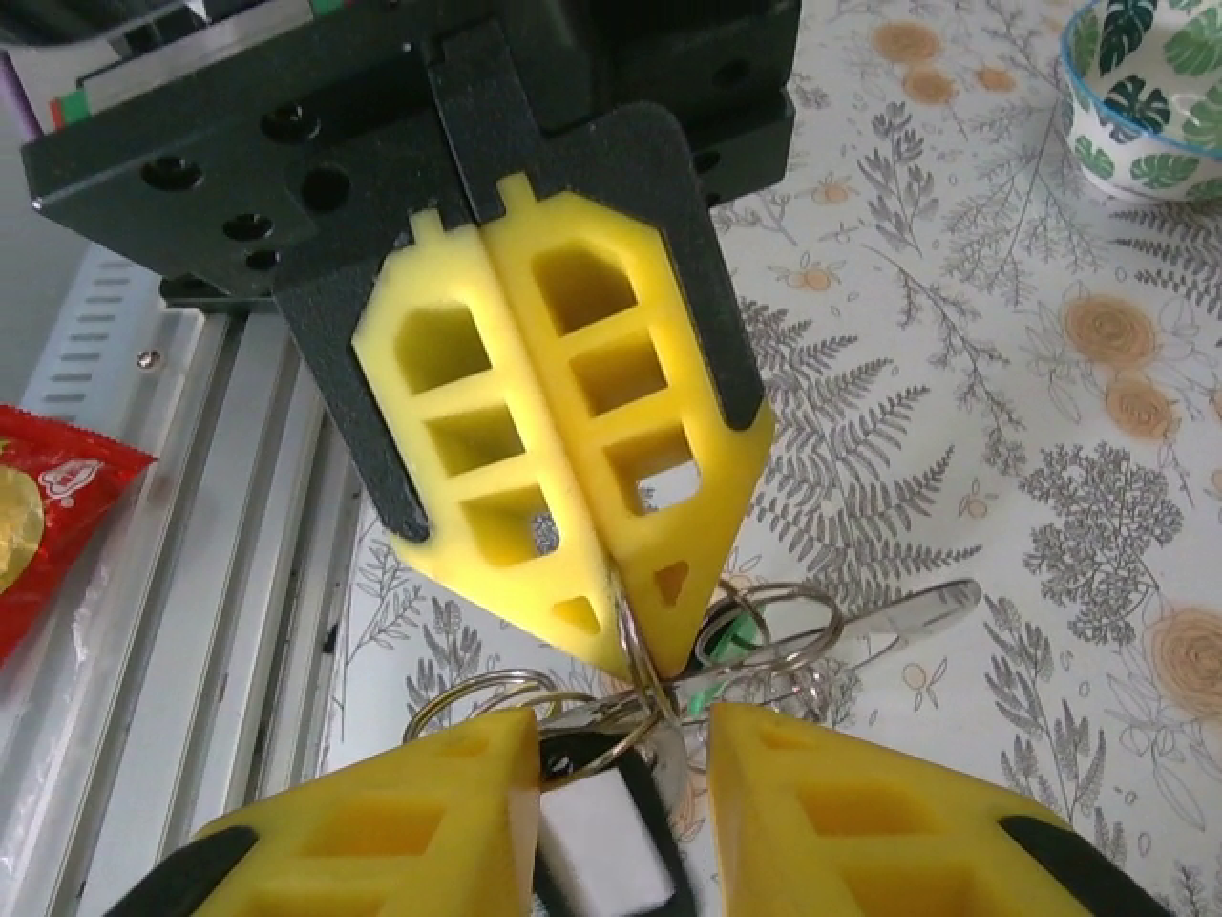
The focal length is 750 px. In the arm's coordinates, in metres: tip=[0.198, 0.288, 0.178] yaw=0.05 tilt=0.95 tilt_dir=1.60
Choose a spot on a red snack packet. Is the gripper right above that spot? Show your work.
Red snack packet: pixel (65, 476)
Going straight down, the gripper lands at: (615, 823)
Offset right in the picture ~ -0.202 m
Offset up in the picture ~ 0.117 m
Picture right, in the arm's axes = (cos(yaw), sin(yaw)) = (cos(0.05), sin(0.05)) = (0.999, 0.050)
Picture up, in the arm's axes = (-sin(yaw), cos(yaw)) = (-0.050, 0.999)
Move = offset right * picture right + offset up * picture up = -0.202 * (0.999, 0.050) + 0.117 * (-0.050, 0.999) = (-0.208, 0.107) m
Goal = tip + move = (0.198, 0.288) + (-0.208, 0.107) = (-0.010, 0.395) m
Distance to move = sqrt((-0.208)**2 + 0.107**2) = 0.234 m
Lined up (within 0.02 m)? 0.234 >= 0.02, so no
